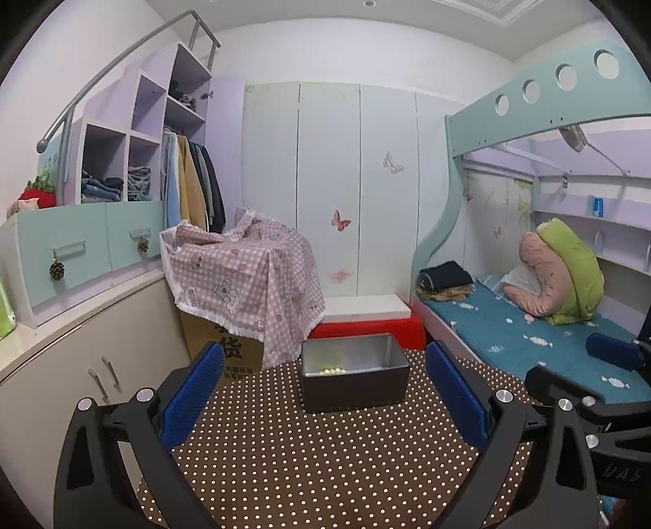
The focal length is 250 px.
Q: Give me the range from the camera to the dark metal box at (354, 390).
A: Roughly 30.3 cm
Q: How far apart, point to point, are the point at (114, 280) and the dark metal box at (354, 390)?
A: Roughly 87.6 cm
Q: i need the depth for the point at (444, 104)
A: Roughly 139.4 cm
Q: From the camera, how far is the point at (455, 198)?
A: Roughly 154.1 cm
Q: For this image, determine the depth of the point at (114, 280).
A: Roughly 66.1 cm
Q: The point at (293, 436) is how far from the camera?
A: Roughly 26.6 cm
